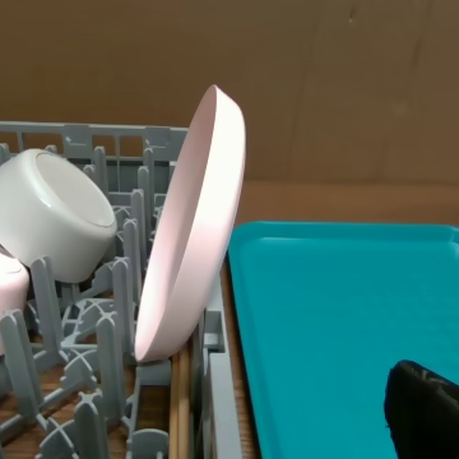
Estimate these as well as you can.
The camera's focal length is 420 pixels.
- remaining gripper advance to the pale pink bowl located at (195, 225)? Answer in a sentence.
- The fingertips would draw level with the pale pink bowl located at (195, 225) after a forward move of 4.2 inches.
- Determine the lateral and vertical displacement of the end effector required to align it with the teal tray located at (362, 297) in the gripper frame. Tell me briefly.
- You'd move 6.4 inches right and 6.0 inches down.
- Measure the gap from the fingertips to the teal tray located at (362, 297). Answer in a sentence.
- The Euclidean distance from the gripper fingertips to the teal tray is 13.1 inches.
